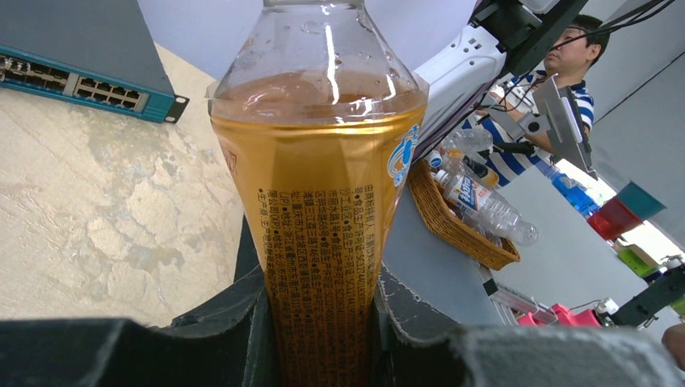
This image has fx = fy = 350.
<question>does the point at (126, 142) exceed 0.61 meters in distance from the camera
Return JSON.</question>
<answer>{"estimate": false}</answer>
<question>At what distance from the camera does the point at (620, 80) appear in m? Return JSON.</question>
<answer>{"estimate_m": 2.57}</answer>
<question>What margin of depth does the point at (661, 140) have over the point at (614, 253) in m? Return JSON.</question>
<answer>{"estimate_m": 0.46}</answer>
